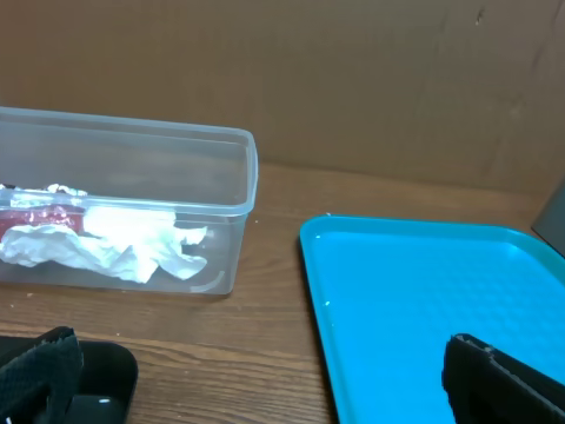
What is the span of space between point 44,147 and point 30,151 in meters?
0.02

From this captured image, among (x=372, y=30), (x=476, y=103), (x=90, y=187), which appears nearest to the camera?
(x=90, y=187)

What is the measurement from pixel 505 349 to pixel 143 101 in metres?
0.56

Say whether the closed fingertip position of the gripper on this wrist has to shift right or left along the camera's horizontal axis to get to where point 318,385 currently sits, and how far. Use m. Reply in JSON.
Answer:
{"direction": "right", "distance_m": 0.031}

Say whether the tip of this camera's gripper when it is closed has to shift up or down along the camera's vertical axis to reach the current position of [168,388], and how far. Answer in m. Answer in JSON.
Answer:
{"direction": "down", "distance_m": 0.087}

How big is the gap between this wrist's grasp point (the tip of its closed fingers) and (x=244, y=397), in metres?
0.19

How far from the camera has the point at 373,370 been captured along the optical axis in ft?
0.96

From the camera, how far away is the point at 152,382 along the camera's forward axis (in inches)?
10.21

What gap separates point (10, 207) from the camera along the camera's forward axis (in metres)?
0.28

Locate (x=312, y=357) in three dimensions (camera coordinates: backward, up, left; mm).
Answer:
(-297, -113, -23)

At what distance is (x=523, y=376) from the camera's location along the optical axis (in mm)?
72

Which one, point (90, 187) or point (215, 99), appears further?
point (215, 99)

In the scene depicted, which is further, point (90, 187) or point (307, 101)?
point (307, 101)

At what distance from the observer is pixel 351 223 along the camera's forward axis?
1.497 feet

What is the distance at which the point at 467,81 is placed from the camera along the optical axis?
0.56m

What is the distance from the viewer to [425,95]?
1.857ft

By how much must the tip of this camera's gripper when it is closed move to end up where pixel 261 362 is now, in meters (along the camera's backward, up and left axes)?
(-0.192, -0.079, 0.010)

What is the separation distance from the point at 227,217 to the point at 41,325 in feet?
0.55

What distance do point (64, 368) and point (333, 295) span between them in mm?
296

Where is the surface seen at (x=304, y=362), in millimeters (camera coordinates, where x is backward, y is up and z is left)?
(-292, -115, -16)

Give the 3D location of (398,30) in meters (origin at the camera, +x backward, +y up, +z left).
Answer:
(-0.521, 0.245, -0.156)

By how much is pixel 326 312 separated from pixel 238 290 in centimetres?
8.2

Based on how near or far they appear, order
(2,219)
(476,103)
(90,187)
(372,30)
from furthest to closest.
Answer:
(476,103)
(372,30)
(90,187)
(2,219)

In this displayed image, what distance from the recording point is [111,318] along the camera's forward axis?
0.30 meters

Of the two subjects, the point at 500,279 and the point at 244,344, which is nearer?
the point at 244,344

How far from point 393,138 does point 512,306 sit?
0.31 meters

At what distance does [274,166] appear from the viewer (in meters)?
0.61
